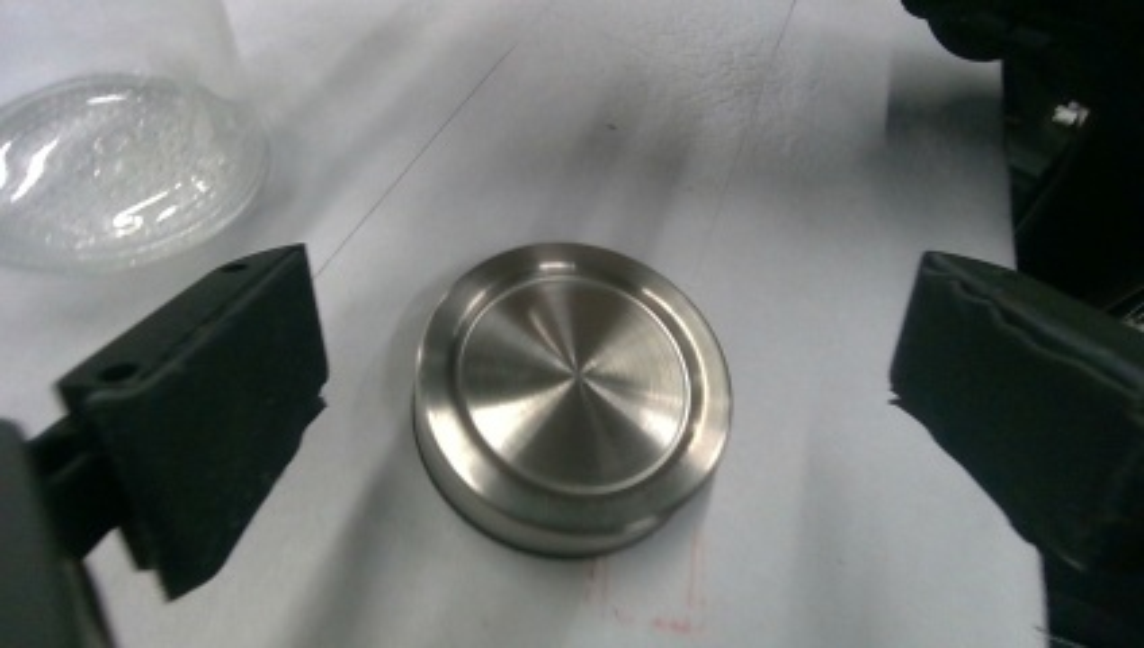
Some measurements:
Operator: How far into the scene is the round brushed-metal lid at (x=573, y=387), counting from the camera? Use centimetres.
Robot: Roughly 13.2 centimetres
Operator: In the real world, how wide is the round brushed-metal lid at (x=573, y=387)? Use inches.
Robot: Roughly 2.8 inches
